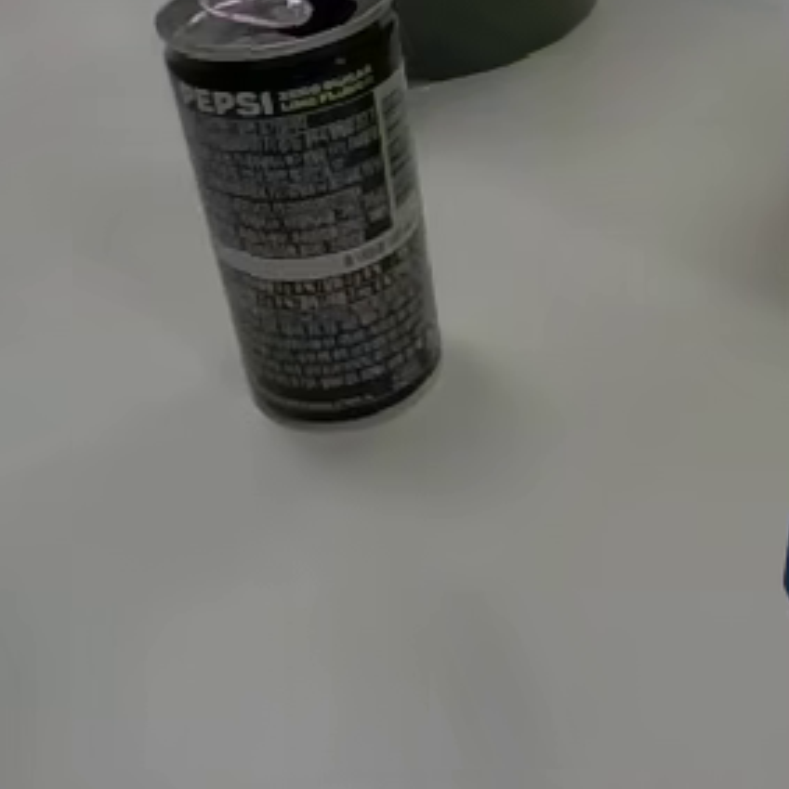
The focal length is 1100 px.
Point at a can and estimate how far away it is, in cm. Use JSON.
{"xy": [294, 112], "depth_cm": 22.6}
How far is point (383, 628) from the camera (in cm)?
22.2
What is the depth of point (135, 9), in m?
0.551
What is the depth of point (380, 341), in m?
0.263
